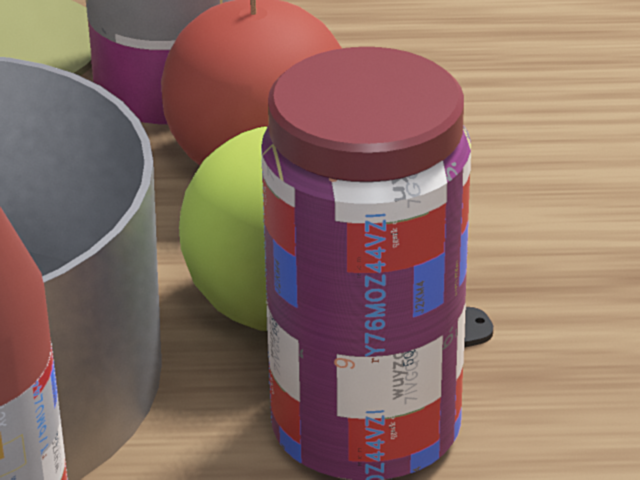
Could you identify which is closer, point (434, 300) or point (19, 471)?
point (19, 471)

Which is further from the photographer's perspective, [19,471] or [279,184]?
[279,184]

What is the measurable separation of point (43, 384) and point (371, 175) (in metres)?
0.126

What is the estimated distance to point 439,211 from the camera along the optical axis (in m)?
0.661

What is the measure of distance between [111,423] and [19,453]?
13.1 centimetres

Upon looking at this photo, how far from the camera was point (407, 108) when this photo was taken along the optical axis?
65.7 centimetres

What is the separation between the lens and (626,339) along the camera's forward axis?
79.2 centimetres

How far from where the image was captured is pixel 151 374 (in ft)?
2.481

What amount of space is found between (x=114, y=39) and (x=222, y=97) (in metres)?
0.093

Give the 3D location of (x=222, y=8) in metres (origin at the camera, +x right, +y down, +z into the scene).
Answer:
(-0.042, -0.100, 0.861)

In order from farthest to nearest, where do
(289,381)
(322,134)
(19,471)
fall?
(289,381) > (322,134) > (19,471)

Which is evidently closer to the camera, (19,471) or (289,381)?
(19,471)

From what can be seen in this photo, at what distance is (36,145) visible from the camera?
0.805 metres

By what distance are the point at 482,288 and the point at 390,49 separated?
0.535 feet

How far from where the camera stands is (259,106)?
2.741ft

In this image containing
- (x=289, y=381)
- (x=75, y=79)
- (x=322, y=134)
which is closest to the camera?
(x=322, y=134)

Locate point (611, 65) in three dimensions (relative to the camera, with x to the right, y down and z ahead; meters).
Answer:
(0.140, -0.084, 0.962)

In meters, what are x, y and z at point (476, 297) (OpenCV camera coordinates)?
(0.064, 0.023, 0.815)

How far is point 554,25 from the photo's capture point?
3.263ft

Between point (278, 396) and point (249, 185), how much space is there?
85 millimetres

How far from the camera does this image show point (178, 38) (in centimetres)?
86.4

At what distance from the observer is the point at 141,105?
921mm

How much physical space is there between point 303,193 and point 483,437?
0.473 feet
